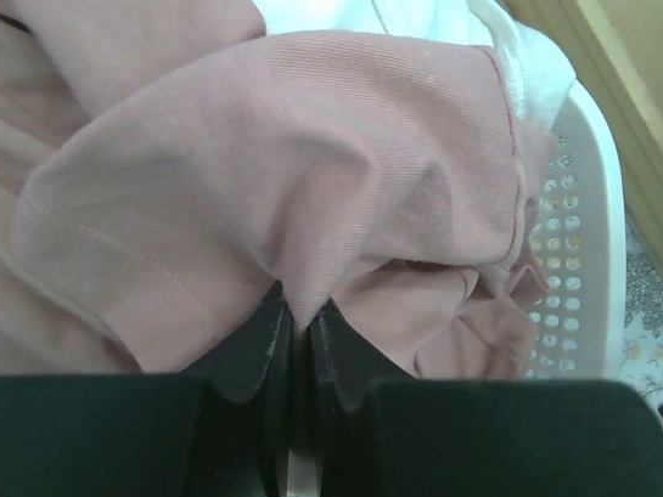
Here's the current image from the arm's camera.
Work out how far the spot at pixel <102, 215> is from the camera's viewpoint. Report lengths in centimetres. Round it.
13 centimetres
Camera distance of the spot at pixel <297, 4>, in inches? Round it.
6 inches
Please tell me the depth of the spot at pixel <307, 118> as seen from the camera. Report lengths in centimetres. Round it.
12 centimetres
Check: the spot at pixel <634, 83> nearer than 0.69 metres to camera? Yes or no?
Yes
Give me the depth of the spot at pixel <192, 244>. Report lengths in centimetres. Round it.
13 centimetres
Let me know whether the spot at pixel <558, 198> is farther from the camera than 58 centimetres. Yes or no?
No
